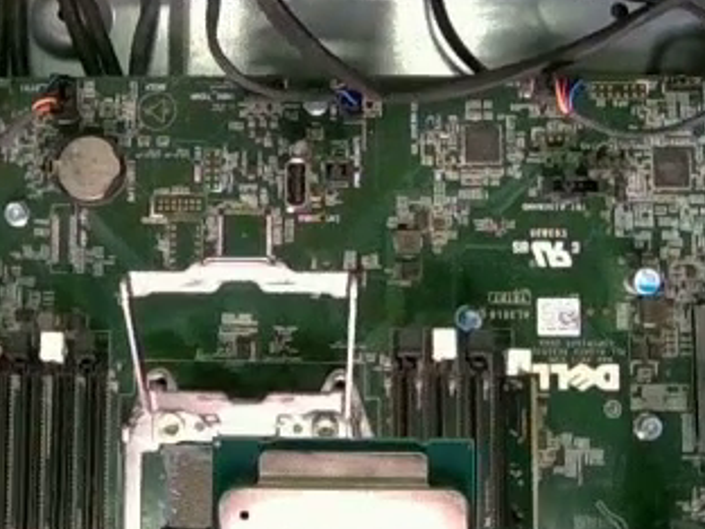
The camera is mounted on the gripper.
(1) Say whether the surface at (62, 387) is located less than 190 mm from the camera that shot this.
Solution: no
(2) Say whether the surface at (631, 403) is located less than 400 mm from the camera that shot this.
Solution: yes
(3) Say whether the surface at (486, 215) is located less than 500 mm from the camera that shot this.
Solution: yes
